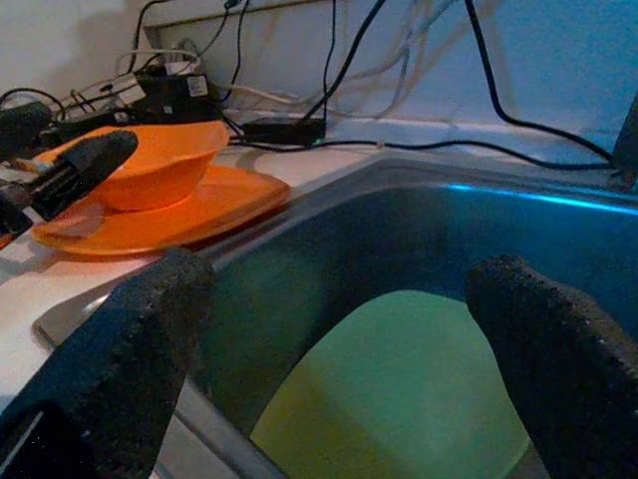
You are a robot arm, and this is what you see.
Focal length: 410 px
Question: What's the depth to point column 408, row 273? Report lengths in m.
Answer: Looks like 0.485 metres.

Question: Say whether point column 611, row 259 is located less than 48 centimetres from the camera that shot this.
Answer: Yes.

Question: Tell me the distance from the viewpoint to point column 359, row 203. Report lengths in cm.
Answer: I'd say 44.5 centimetres.

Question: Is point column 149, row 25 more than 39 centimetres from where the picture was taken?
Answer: Yes.

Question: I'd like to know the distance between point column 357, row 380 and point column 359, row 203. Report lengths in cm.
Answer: My estimate is 18.8 centimetres.

